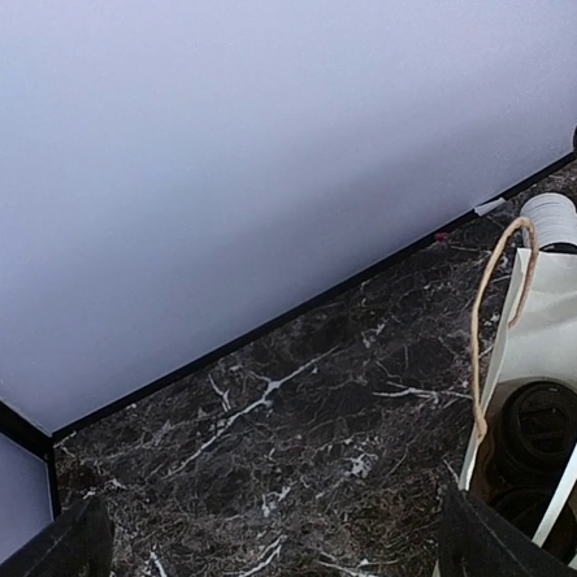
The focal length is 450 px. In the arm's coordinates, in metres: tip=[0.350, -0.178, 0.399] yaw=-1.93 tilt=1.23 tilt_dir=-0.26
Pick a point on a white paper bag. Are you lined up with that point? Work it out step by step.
White paper bag: at (571, 295)
Spot straight below the gripper: below the picture
Offset right in the picture ≈ 0.184 m
Offset up in the picture ≈ 0.161 m
Picture right, in the arm's axes = (cos(yaw), sin(yaw)) = (cos(-1.93), sin(-1.93)) = (-0.352, -0.936)
Picture up, in the arm's axes = (-sin(yaw), cos(yaw)) = (0.936, -0.352)
Move = offset right × picture right + offset up × picture up = 0.184 × (-0.352, -0.936) + 0.161 × (0.936, -0.352) = (0.086, -0.229) m
Goal = tip + move = (0.350, -0.178) + (0.086, -0.229) = (0.436, -0.407) m
Distance to move = √(0.086² + (-0.229)²) = 0.245 m
Lined up (within 0.02 m)? 0.245 ≥ 0.02, so no
